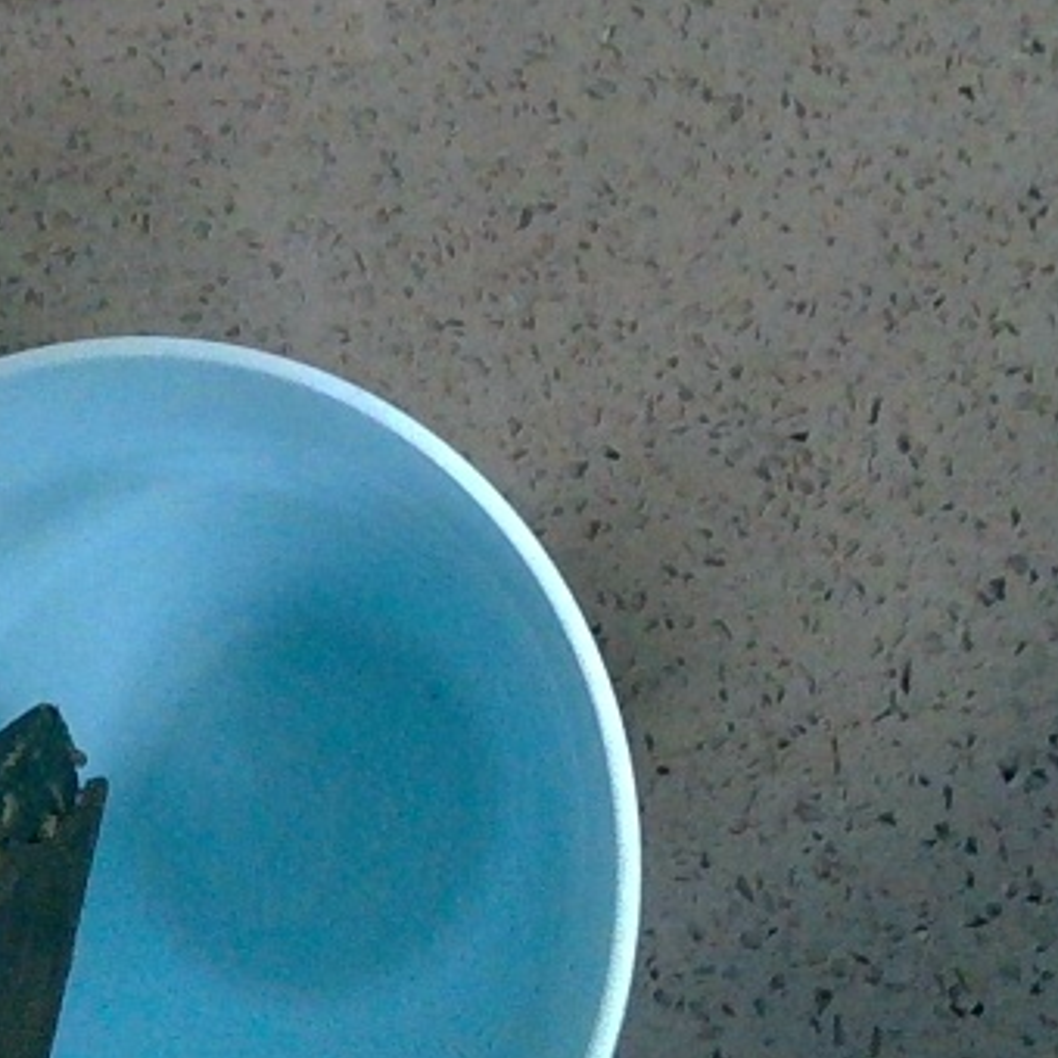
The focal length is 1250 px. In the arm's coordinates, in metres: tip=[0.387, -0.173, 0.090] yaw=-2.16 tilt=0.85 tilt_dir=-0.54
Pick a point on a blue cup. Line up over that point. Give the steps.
Blue cup: at (353, 956)
Going straight down, the gripper lands at: (568, 721)
Error right in the image ≈ -0.025 m
Error up in the image ≈ -0.023 m
Image right, in the arm's axes = (cos(yaw), sin(yaw)) = (cos(-2.16), sin(-2.16)) = (-0.556, -0.831)
Image up, in the arm's axes = (-sin(yaw), cos(yaw)) = (0.831, -0.556)
Move = error right × image right + error up × image up = -0.025 × (-0.556, -0.831) + (-0.023) × (0.831, -0.556) = (-0.005, 0.034) m
Goal = tip + move = (0.387, -0.173) + (-0.005, 0.034) = (0.382, -0.139) m
Length of the move = √((-0.005)² + 0.034²) = 0.034 m
Lined up before the move (within 0.02 m)? 0.034 ≥ 0.02, so no
